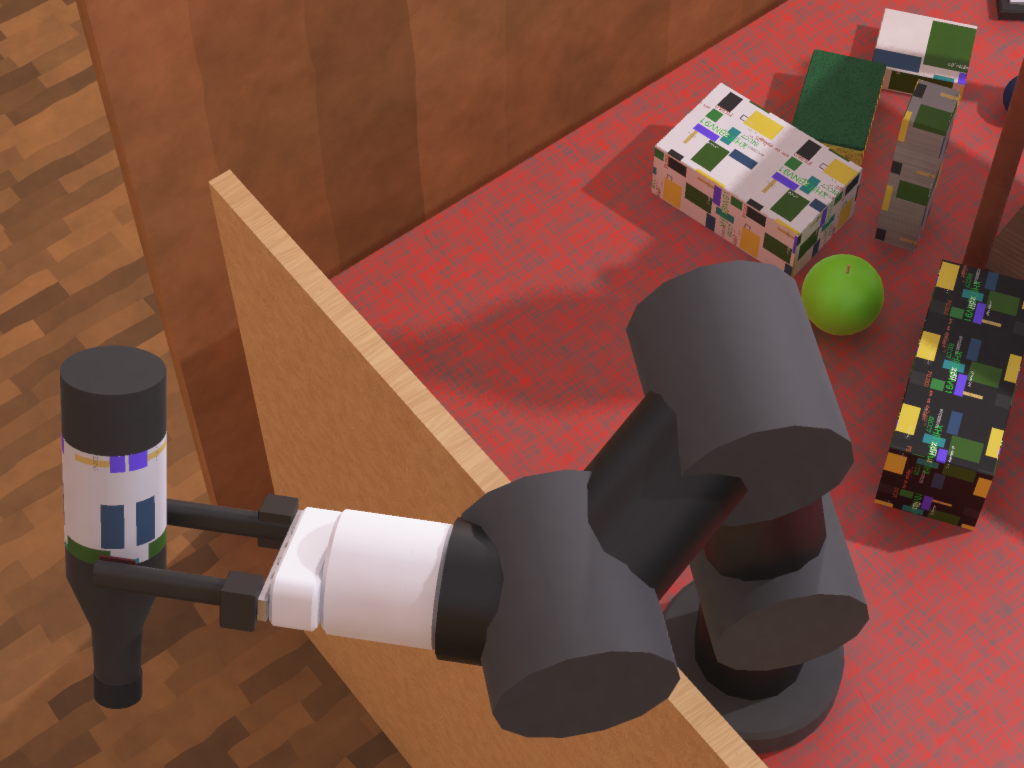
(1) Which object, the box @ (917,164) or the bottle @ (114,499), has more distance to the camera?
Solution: box
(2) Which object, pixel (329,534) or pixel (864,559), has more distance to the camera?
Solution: pixel (864,559)
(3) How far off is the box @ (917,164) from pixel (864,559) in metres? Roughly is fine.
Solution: 0.3
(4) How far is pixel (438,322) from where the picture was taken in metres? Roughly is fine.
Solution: 1.7
